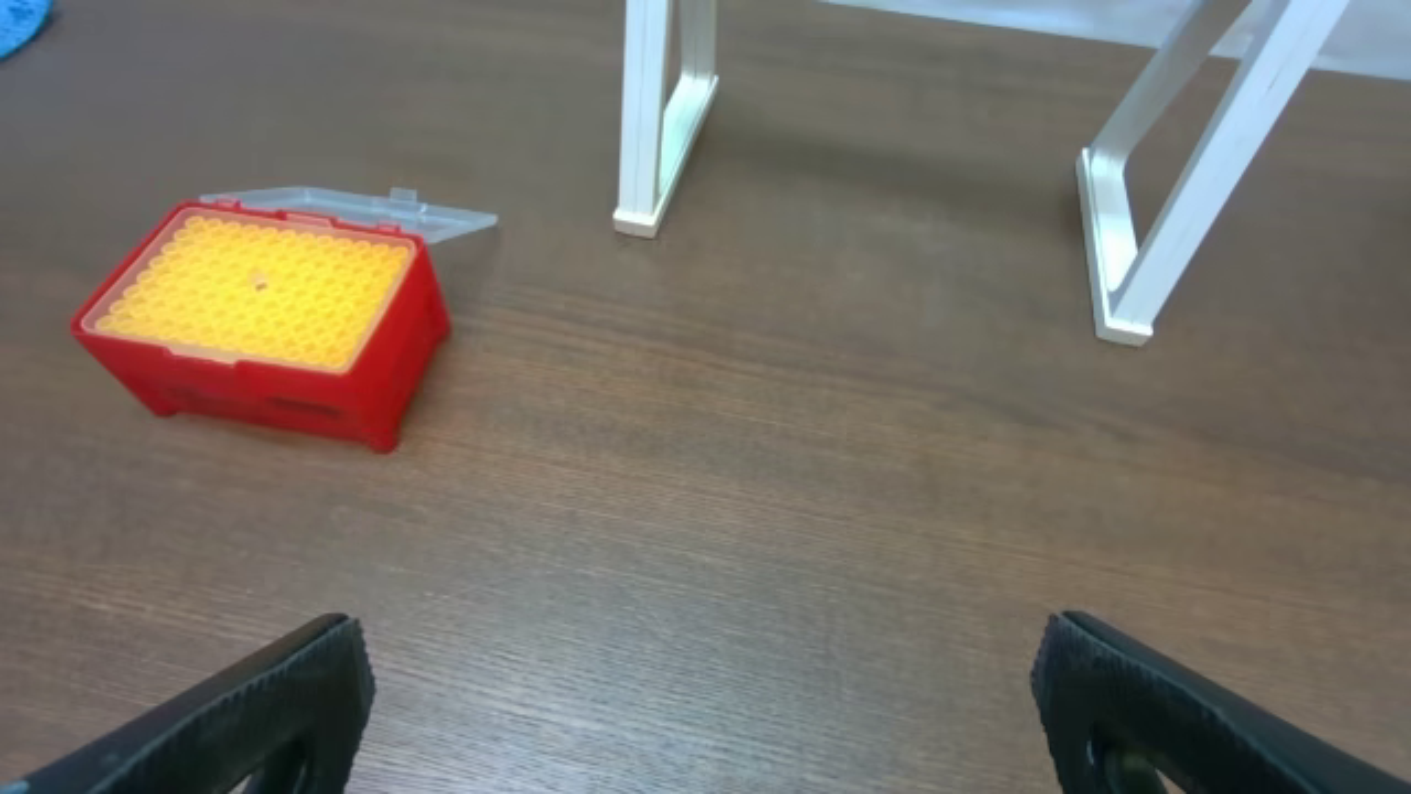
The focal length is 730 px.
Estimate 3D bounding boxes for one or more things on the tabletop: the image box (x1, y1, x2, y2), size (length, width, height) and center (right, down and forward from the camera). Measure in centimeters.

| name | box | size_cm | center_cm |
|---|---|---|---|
| red pipette tip box | [71, 201, 450, 452] | [12.7, 9.0, 6.0] | [-19.6, -3.0, 33.6] |

